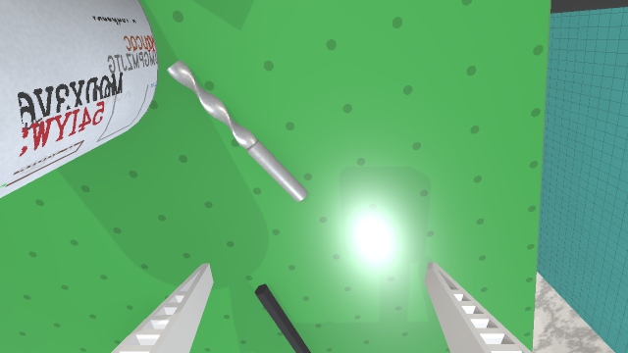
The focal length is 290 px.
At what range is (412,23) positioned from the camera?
0.095m

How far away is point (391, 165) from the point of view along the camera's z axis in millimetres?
117

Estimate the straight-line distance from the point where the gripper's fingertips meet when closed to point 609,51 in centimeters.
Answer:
59.6

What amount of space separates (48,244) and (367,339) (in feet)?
0.555

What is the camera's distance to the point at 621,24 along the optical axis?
0.410 m

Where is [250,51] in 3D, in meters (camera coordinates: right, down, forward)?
(-0.022, -0.043, 0.098)

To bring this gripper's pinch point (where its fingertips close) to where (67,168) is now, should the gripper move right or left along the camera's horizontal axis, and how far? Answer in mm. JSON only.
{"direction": "left", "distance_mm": 101}

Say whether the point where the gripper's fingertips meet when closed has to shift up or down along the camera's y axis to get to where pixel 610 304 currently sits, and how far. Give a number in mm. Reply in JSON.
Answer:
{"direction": "down", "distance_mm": 215}

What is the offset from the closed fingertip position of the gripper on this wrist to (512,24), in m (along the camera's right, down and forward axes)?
(0.064, -0.091, -0.025)

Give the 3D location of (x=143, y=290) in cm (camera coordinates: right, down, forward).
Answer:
(-8.7, 5.8, 14.6)

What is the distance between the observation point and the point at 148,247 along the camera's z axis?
134 millimetres

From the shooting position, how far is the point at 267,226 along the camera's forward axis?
130 millimetres

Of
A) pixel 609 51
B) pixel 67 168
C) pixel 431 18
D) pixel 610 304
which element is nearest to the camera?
pixel 431 18

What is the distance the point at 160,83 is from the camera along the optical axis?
10.2cm

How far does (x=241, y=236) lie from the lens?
13.2cm

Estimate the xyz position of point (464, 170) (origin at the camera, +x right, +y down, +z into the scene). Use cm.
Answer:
(6.2, -0.3, 11.9)

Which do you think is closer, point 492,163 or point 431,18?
point 431,18

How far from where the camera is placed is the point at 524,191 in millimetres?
124

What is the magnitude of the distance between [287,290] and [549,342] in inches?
58.84

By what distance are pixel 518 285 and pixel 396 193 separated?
90mm

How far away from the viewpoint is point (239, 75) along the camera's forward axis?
101mm

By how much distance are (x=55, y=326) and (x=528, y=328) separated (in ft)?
0.867

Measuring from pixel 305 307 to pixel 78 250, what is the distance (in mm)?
113

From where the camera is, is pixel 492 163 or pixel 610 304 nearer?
pixel 492 163

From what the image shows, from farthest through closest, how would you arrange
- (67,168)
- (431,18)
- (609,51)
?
(609,51) > (67,168) > (431,18)

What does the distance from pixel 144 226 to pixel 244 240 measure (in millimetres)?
45
